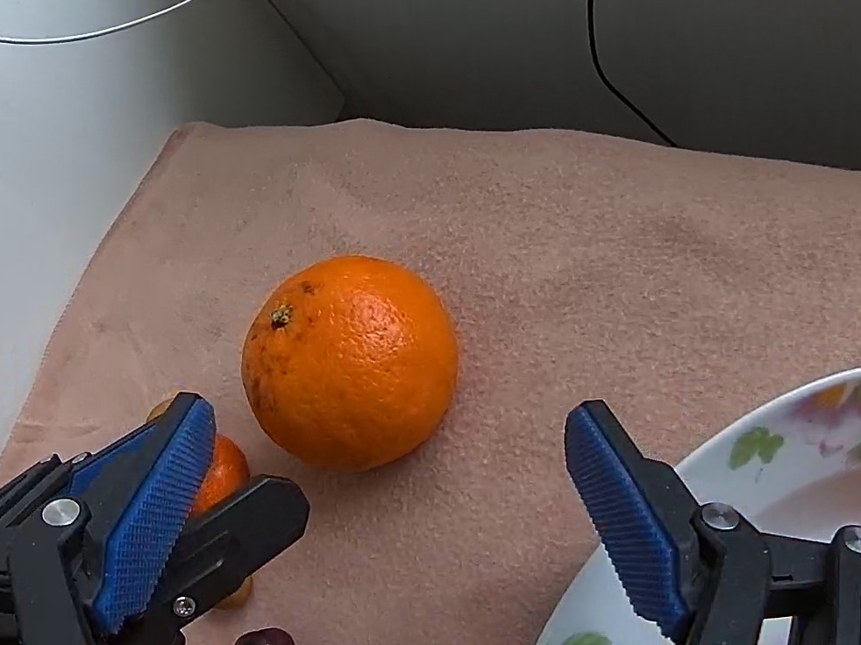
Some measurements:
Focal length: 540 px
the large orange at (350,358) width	3 in.
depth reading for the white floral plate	4 in.
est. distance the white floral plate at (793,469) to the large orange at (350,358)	5 in.
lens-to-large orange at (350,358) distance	6 in.
